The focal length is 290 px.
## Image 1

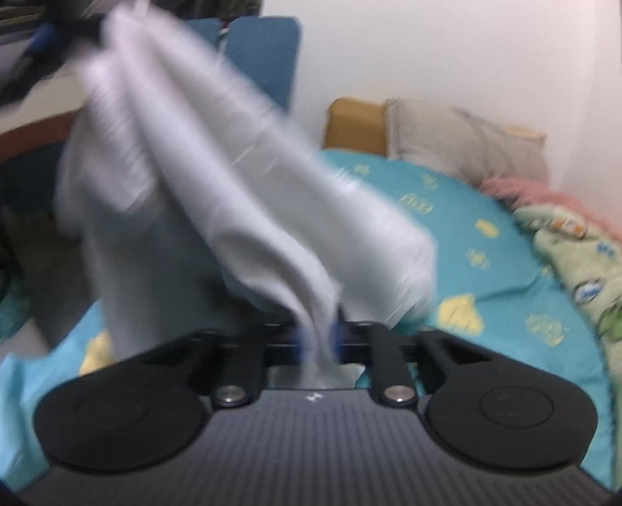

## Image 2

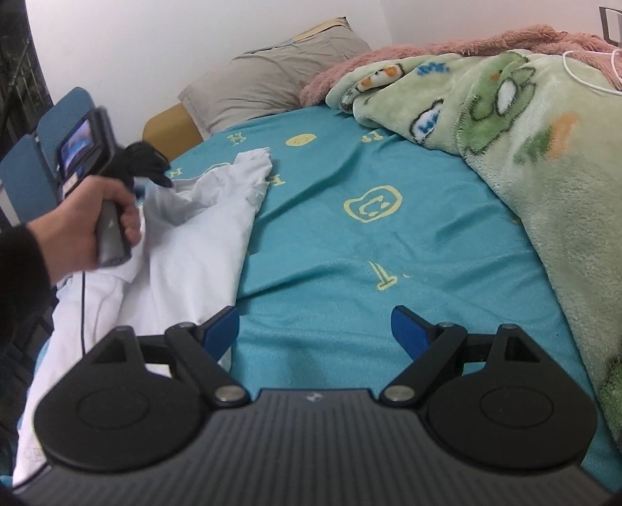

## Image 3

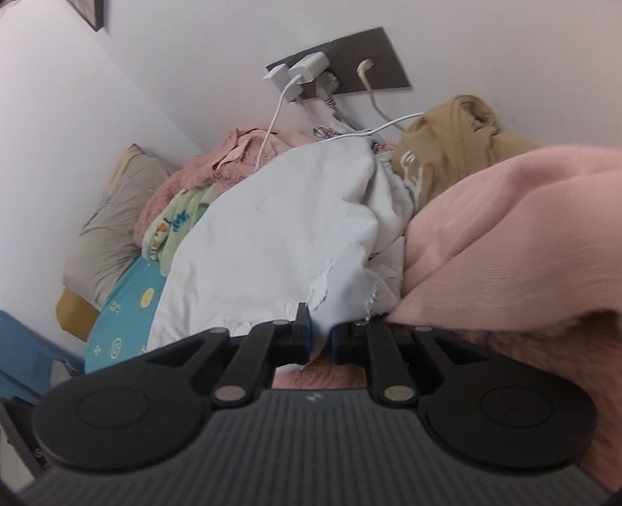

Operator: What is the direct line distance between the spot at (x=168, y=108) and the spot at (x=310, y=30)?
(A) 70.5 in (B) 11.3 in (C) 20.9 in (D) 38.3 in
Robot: D
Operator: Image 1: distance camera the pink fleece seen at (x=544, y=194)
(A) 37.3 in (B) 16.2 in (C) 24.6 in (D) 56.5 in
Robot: C
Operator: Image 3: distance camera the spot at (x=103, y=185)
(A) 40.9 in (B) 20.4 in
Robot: A
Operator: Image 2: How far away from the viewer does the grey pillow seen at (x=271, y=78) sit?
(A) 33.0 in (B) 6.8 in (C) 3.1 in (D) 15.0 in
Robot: A
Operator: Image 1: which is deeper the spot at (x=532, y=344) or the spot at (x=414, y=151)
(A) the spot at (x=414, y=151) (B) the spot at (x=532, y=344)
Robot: A
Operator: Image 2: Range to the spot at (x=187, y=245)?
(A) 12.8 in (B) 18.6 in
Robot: A
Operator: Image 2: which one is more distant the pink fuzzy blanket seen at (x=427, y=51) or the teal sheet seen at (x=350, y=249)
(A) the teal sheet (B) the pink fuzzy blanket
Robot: B
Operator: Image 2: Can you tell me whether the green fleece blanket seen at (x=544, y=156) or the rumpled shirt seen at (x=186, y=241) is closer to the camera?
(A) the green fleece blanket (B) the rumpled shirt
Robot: A
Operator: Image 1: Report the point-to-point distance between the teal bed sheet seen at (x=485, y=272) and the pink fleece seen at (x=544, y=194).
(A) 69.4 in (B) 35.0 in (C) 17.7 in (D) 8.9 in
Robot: C
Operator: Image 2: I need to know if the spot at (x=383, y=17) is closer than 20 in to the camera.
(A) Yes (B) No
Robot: B
